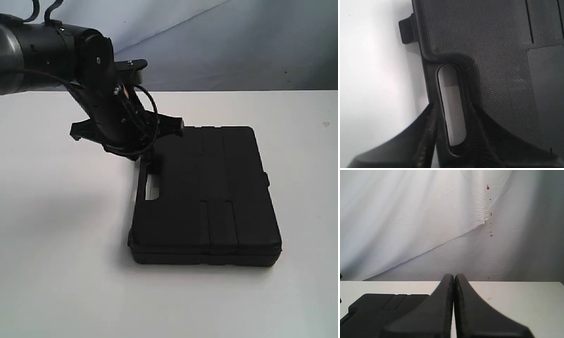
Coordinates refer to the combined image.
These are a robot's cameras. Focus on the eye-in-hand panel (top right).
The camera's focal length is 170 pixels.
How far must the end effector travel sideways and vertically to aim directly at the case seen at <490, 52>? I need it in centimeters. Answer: 3.9 right, 3.2 up
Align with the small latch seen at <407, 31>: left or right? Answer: left
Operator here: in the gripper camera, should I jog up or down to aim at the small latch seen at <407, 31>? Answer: up
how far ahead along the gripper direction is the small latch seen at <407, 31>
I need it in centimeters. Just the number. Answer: 10.1
